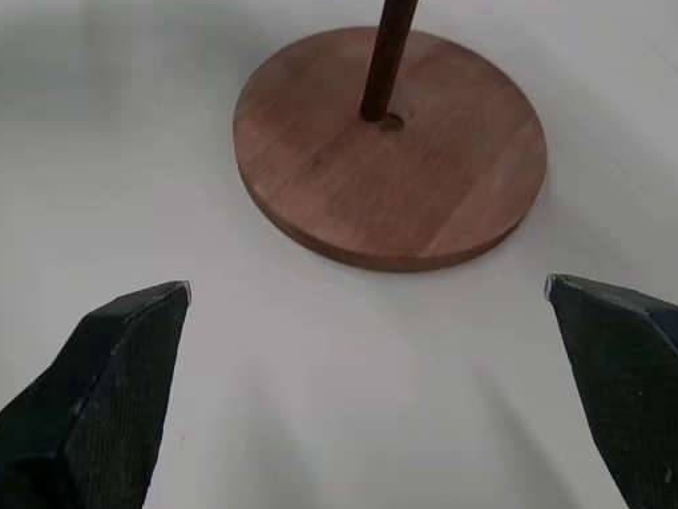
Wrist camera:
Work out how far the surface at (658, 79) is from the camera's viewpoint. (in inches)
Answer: 12 inches
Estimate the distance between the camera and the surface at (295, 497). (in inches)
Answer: 6 inches
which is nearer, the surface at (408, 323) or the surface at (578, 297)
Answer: the surface at (578, 297)
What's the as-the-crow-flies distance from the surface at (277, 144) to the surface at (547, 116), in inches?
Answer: 5 inches
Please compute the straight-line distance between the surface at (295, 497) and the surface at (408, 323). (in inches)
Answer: 3 inches
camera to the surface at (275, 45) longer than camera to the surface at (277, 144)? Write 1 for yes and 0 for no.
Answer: 1
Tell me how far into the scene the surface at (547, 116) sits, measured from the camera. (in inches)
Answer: 10 inches
